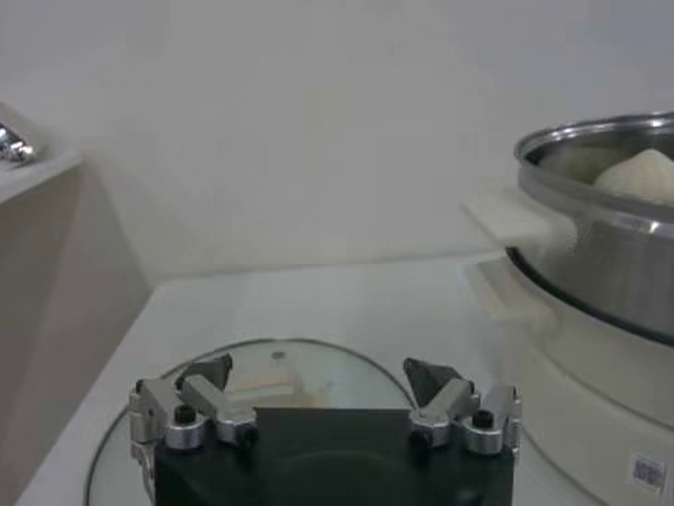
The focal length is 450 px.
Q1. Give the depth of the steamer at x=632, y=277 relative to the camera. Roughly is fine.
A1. 0.25 metres

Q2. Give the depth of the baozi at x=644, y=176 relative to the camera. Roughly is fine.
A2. 0.38 metres

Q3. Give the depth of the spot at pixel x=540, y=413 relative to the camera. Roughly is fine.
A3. 0.35 metres

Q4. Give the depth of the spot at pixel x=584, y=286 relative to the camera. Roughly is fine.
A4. 0.27 metres

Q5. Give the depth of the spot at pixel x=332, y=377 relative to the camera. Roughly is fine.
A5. 0.45 metres

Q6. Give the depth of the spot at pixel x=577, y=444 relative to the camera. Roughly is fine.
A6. 0.32 metres

